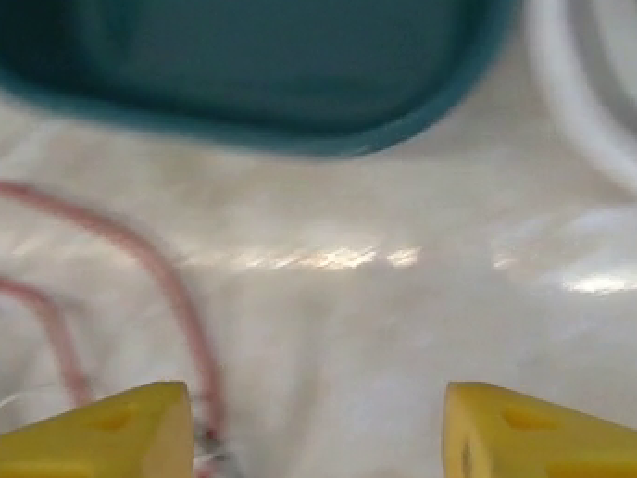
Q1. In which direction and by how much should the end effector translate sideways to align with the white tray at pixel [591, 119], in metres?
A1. Roughly 0.065 metres right for the white tray at pixel [591, 119].

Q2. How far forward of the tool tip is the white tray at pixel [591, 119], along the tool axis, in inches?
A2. About 3.4 inches, forward only.

